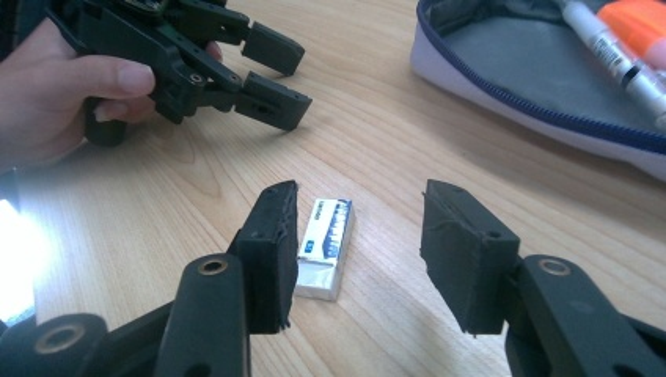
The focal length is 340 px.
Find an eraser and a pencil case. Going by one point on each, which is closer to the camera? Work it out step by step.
Eraser: at (322, 252), depth: about 13.9 cm
Pencil case: at (498, 51), depth: about 21.1 cm
Depths: 13.9 < 21.1
Closer to the camera: eraser
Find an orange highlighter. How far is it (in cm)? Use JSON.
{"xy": [635, 18], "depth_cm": 17.8}
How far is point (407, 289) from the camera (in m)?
0.133
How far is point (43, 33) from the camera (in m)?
0.162
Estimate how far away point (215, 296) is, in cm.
6.0
